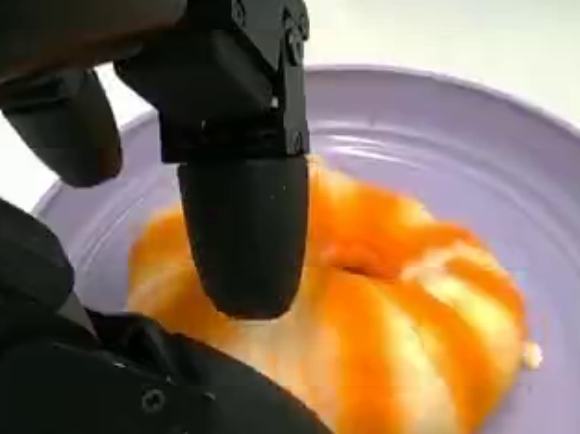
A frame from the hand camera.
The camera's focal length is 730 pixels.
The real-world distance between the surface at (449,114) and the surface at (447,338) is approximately 10 centimeters.
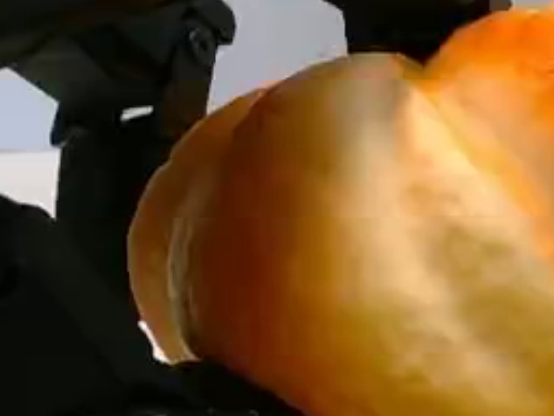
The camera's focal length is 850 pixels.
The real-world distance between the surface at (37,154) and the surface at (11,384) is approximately 45 centimeters.
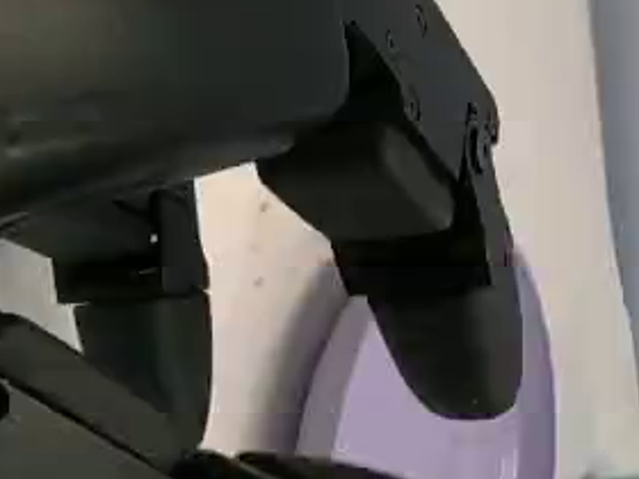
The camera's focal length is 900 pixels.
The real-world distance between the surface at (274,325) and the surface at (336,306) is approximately 3 centimeters.
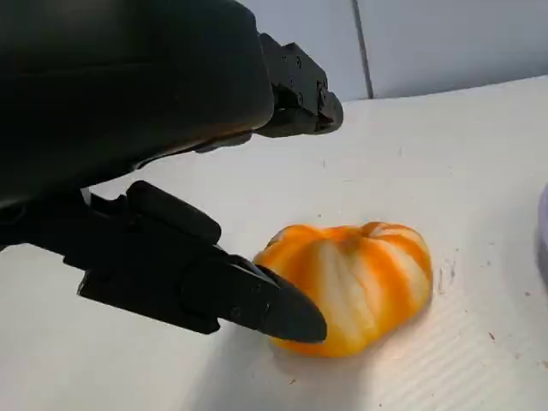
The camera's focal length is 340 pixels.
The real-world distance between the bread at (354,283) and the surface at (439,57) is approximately 37 centimeters.
